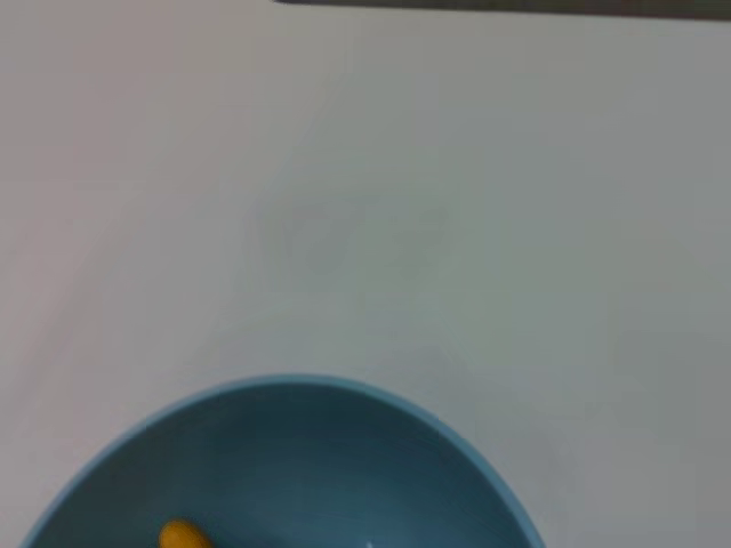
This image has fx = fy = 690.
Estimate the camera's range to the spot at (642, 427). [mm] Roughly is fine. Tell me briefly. Approximately 274 mm.
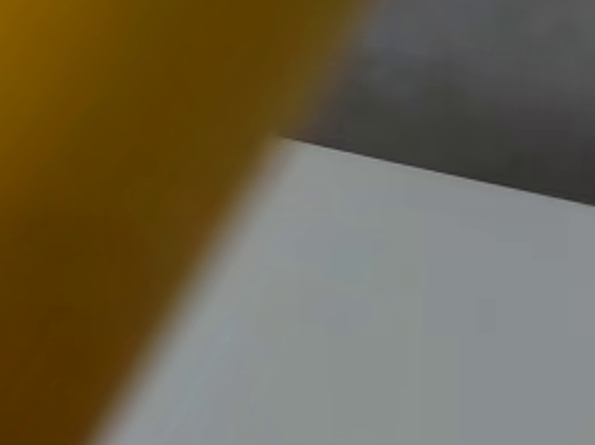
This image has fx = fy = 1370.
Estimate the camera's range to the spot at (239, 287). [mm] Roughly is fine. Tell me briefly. Approximately 487 mm.
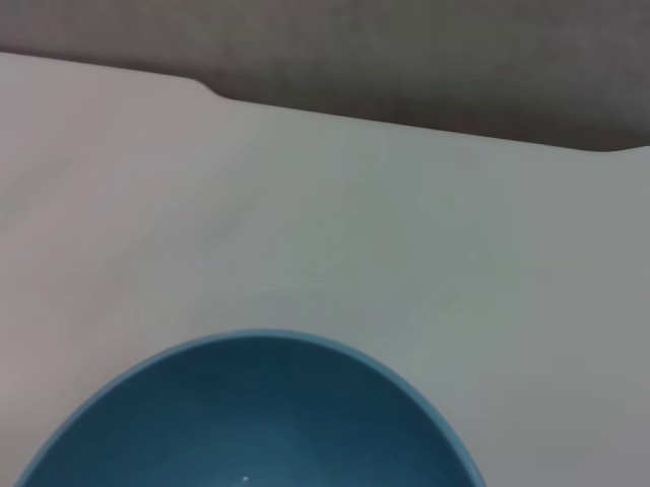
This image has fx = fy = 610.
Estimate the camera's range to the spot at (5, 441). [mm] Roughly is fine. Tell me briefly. Approximately 310 mm.
